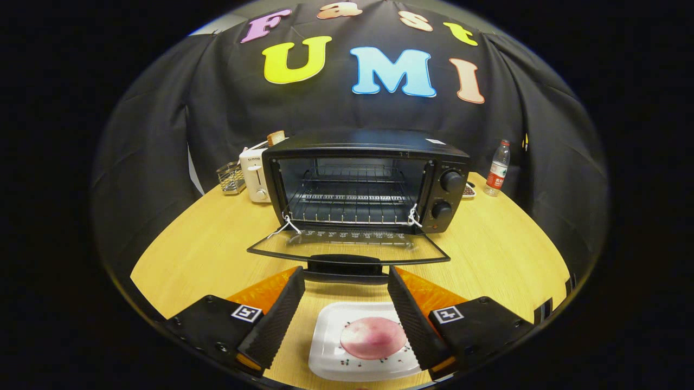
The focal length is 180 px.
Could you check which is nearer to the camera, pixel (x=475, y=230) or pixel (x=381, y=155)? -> pixel (x=381, y=155)
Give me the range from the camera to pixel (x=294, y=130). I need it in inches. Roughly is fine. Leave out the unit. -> 27
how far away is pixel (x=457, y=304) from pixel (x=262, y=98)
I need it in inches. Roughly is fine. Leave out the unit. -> 36
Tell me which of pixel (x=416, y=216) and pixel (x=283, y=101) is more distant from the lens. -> pixel (x=283, y=101)
